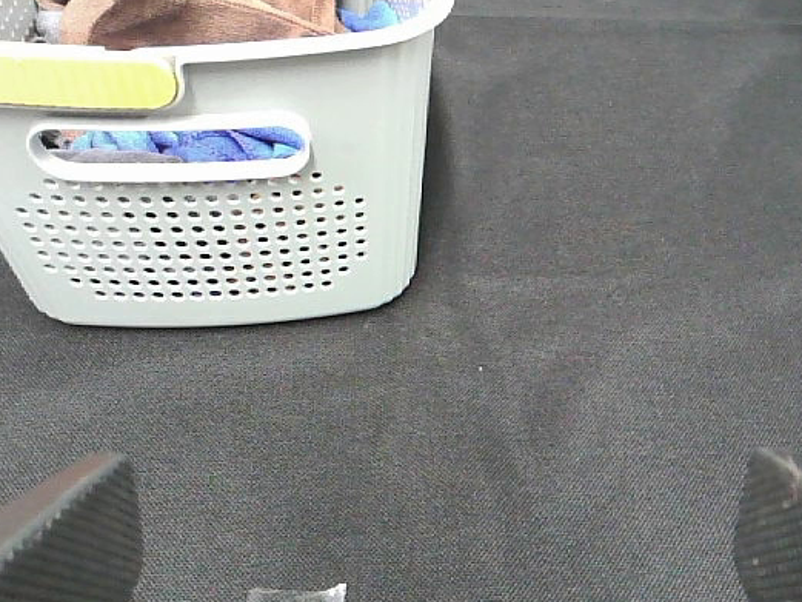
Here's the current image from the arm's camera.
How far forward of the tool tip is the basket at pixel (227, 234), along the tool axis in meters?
0.275
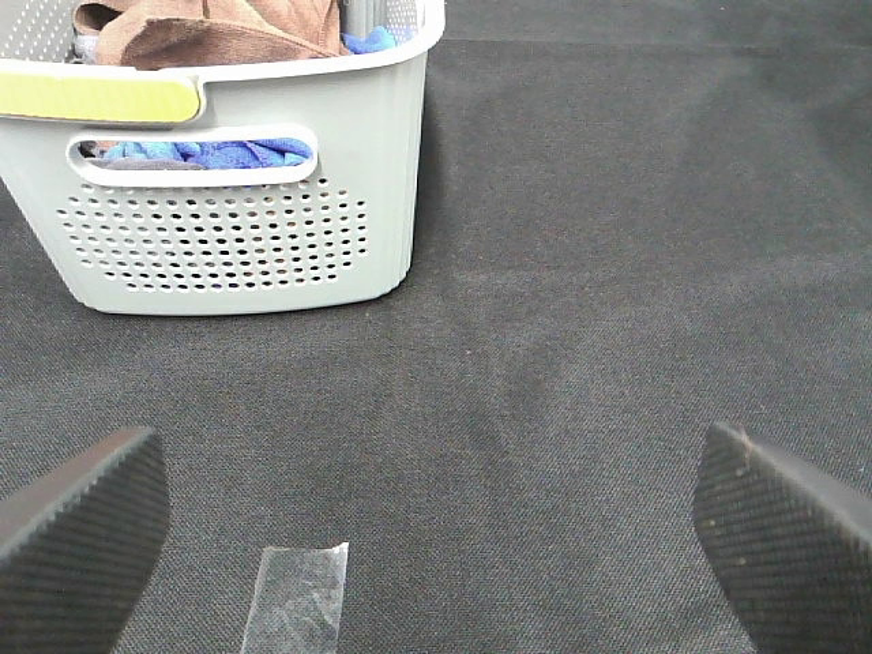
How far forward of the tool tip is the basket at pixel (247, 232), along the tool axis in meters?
0.276
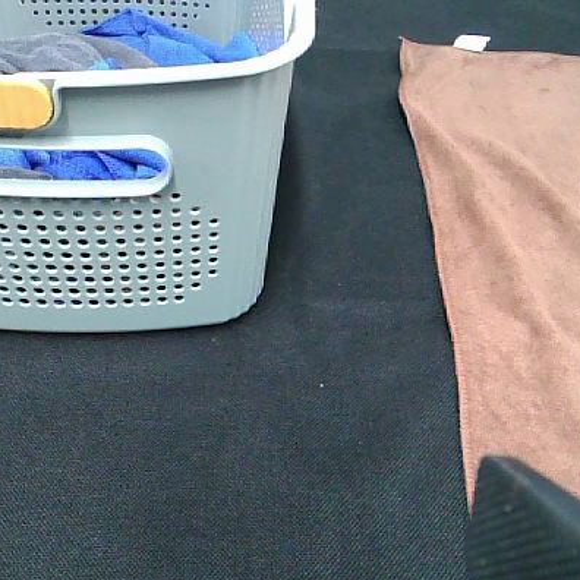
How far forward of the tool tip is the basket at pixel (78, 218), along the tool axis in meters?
0.272
